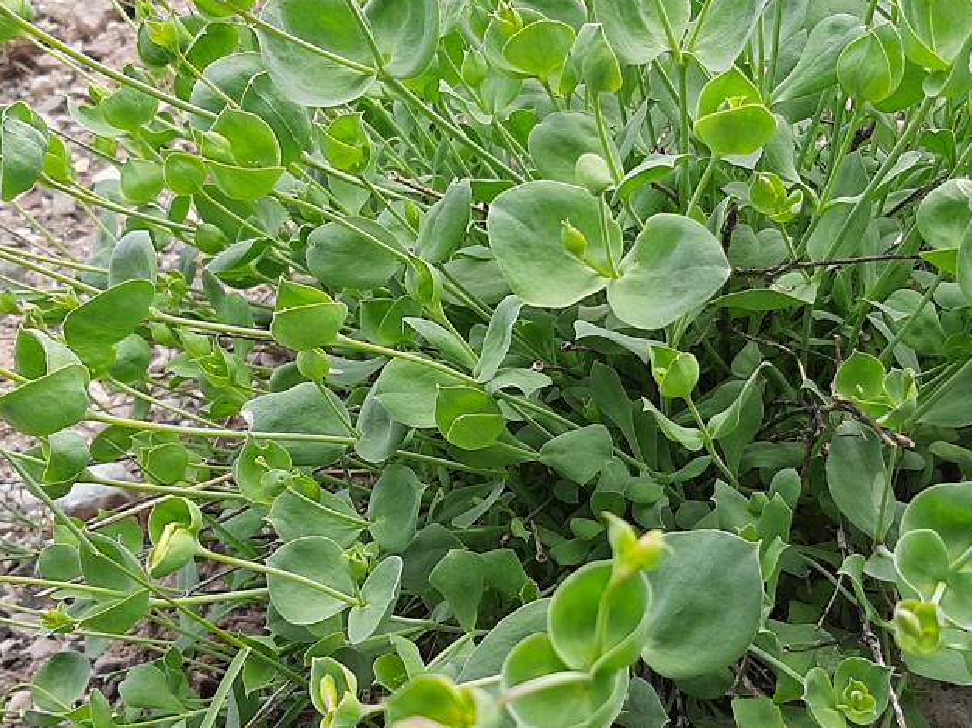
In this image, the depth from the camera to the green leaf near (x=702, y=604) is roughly 46.3cm.
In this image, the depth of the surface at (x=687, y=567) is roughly 46.3cm.
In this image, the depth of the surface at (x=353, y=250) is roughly 60.6cm.
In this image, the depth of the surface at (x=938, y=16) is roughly 55.9cm.
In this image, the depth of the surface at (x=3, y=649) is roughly 84.3cm.
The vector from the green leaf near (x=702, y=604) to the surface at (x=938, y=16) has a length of 21.1cm.
